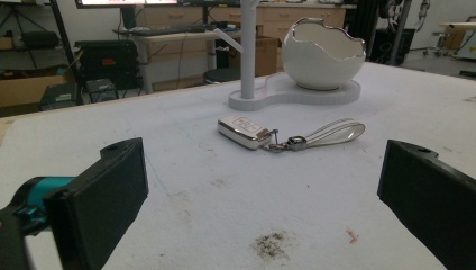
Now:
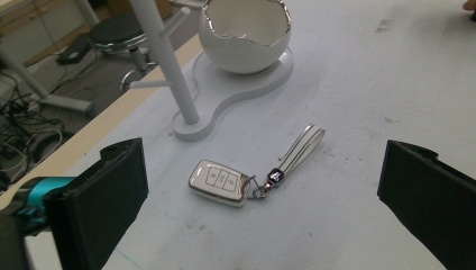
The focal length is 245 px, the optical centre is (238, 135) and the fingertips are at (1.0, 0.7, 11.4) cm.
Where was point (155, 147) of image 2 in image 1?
[208, 106]
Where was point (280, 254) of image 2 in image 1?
[268, 187]
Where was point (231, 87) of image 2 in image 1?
[293, 91]
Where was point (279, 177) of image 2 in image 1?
[300, 142]
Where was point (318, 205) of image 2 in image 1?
[329, 172]
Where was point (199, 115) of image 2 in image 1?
[254, 96]
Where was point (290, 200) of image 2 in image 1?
[301, 161]
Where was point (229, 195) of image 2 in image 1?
[247, 133]
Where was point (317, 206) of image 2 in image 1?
[327, 172]
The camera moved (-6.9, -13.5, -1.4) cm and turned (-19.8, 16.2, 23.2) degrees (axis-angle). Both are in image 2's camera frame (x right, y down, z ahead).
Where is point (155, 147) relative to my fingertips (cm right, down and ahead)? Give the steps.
Match in image 1: (208, 106)
Lens distortion: small
With the camera's turn undone = (208, 106) rotated by (19.8, -16.2, -23.2) degrees = (97, 41)
Shift in y = 41 − 147 = -106 px
Pixels from centre = 41 − 135 = -94 px
Depth = (focal length × move down − pixels from centre × move ahead) / shift = (245 × (-13.5) − (-94) × (-1.4)) / (-106) = (-3307.5 − 131.6) / (-106) = -3439.1 / (-106) = 32.4 cm
Right of the camera = (x − centre x) × depth / focal length = (155 − 238) × 32.4 / 245 = -11.0 cm
Down from the camera = (y − centre y) × depth / focal length = (147 − 135) × 32.4 / 245 = 1.6 cm
From the fingertips = (right, down, depth) − fingertips = (-11.0, 1.6, 32.4) − (1.0, 0.7, 11.4) = (-12.0, 0.9, 21.0) cm
Between the fingers? no
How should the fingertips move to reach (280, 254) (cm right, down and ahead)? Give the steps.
Match in image 1: (268, 187)
Lens distortion: small
With the camera's turn undone = (268, 187) rotated by (19.8, -16.2, -23.2) degrees = (200, 101)
Shift in y = 101 − 254 = -153 px
Pixels from centre = 101 − 135 = -34 px
Depth = (focal length × move down − pixels from centre × move ahead) / shift = (245 × (-13.5) − (-34) × (-1.4)) / (-153) = (-3307.5 − 47.6) / (-153) = -3355.1 / (-153) = 21.9 cm
Right of the camera = (x − centre x) × depth / focal length = (280 − 238) × 21.9 / 245 = 3.8 cm
Down from the camera = (y − centre y) × depth / focal length = (254 − 135) × 21.9 / 245 = 10.6 cm
From the fingertips = (right, down, depth) − fingertips = (3.8, 10.6, 21.9) − (1.0, 0.7, 11.4) = (2.8, 9.9, 10.5) cm
Between the fingers? no
